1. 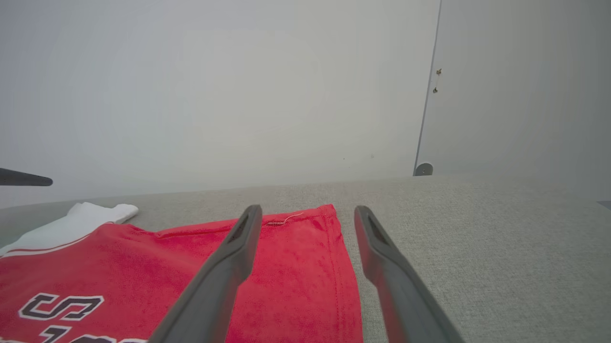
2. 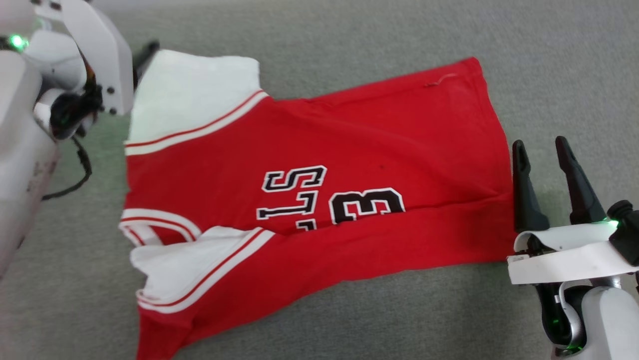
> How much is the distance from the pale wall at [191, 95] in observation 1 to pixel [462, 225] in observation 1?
About 52.1 cm.
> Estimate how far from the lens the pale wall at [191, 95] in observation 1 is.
About 49.1 cm.
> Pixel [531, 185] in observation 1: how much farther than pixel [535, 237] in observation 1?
About 9.6 cm.
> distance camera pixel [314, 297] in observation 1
About 18.5 cm.
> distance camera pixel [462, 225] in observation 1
About 25.3 cm.
